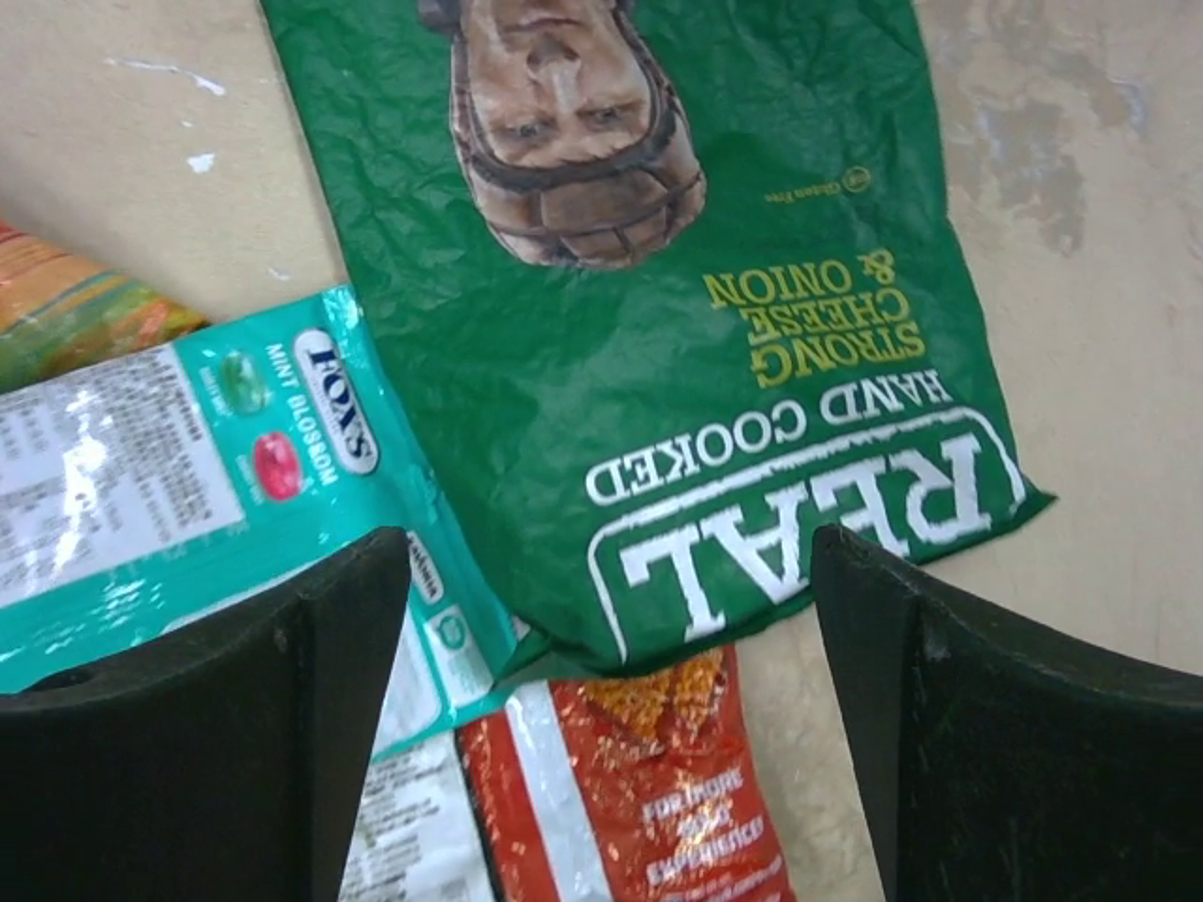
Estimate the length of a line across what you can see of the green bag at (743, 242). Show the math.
Physical size ≈ 18.8 cm
Edge pixels: (383, 358), (942, 179)
Size in the image = √((942 - 383)² + (358 - 179)²) = 587 px
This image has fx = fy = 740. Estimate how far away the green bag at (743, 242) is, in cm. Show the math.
Depth = focal length · physical size / size in the image = 740 · 18.8 / 587 = 23.7 cm
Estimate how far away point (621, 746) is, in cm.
24.0
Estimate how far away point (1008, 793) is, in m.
0.076
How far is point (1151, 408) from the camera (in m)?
0.307
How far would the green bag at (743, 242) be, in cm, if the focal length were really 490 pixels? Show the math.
Depth = focal length · physical size / size in the image = 490 · 18.8 / 587 = 15.7 cm
